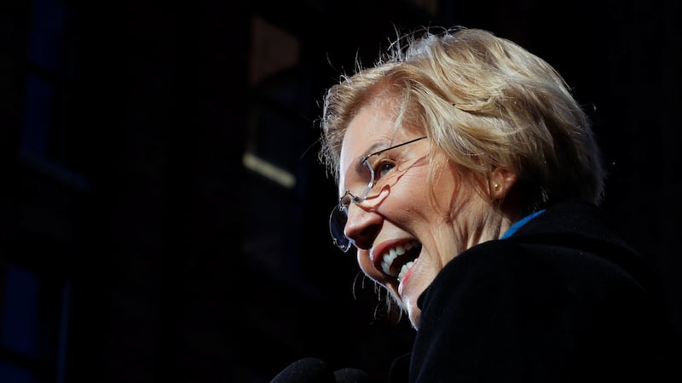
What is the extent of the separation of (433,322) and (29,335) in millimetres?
16905

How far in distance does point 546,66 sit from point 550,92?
10.7 inches

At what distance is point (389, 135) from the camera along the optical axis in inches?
256

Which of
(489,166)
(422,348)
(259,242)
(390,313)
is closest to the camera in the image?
(422,348)

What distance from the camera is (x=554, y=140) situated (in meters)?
6.11

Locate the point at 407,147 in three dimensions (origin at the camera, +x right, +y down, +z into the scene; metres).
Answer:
(0.16, -0.10, 6.34)

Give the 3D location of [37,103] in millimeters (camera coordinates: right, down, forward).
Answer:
(-2603, -758, 23156)

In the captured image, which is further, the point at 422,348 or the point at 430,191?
the point at 430,191

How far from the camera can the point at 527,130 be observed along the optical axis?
19.7 feet

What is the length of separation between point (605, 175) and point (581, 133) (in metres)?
0.53

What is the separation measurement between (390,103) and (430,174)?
51 centimetres

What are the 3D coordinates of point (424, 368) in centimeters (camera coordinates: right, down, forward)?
(15, 31, 477)

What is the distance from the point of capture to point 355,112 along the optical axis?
22.9ft

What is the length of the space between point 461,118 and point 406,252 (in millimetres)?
390

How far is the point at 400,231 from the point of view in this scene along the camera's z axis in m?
6.22

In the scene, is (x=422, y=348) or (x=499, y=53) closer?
(x=422, y=348)

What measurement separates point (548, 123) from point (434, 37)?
0.94m

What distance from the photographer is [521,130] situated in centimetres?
598

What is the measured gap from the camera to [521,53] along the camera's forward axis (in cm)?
645

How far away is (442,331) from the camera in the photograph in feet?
15.9

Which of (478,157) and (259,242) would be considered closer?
(478,157)

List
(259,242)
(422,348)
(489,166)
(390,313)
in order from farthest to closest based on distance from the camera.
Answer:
(259,242), (390,313), (489,166), (422,348)

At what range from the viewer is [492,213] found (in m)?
6.07
